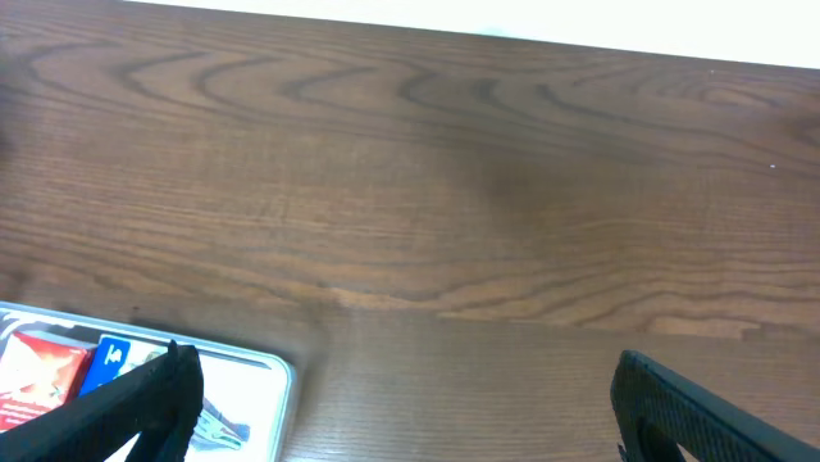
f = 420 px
### So is the red box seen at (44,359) left of the fingers, or right of them?
Left.

### Looking down the gripper's axis, how far ahead of the tips is the red box?
Around 19.9 cm.

